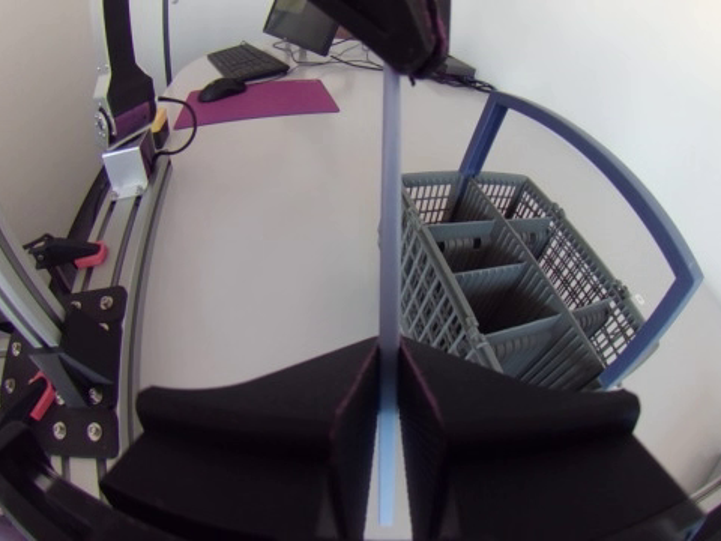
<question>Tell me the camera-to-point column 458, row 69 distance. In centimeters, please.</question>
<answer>93.3 centimetres</answer>
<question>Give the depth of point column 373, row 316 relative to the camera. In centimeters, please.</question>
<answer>32.8 centimetres</answer>
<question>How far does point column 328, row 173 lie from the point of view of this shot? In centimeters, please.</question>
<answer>49.0 centimetres</answer>
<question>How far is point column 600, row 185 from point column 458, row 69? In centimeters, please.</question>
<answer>61.4 centimetres</answer>
